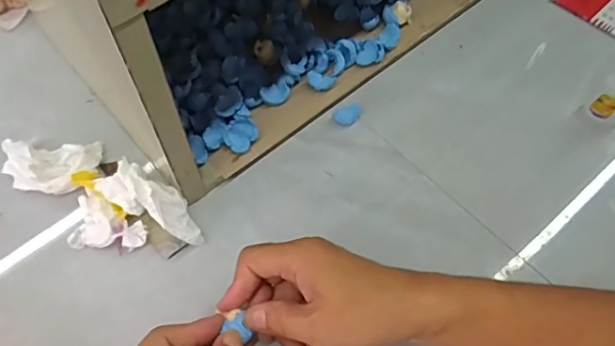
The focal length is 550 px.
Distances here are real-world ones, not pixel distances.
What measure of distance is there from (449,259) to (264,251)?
0.545ft

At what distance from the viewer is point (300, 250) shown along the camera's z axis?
375mm

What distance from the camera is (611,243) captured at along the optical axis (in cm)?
47.3

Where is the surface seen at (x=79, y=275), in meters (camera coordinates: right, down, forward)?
(-0.187, 0.084, 0.449)

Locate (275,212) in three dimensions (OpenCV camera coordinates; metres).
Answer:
(-0.027, 0.034, 0.476)

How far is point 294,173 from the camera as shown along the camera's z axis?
1.618ft

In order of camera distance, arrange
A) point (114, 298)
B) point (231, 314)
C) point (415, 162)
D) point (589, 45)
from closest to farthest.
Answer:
point (231, 314) → point (114, 298) → point (415, 162) → point (589, 45)

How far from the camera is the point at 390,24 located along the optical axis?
54.7cm

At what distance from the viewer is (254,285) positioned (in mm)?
384

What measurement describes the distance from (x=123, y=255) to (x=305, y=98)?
0.214 meters

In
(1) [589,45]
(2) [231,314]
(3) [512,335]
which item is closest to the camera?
(3) [512,335]

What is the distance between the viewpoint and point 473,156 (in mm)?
505

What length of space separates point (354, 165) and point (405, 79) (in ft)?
0.371

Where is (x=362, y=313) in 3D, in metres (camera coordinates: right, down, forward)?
(0.036, 0.091, 0.354)

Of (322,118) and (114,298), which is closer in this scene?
(114,298)

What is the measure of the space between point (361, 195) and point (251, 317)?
15.3cm

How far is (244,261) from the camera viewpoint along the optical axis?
383 mm

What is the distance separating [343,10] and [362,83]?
89 millimetres

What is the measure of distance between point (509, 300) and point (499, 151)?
0.191m

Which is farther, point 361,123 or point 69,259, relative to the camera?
point 361,123

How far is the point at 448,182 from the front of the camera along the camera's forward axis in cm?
48.7

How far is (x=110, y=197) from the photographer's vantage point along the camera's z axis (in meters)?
0.462
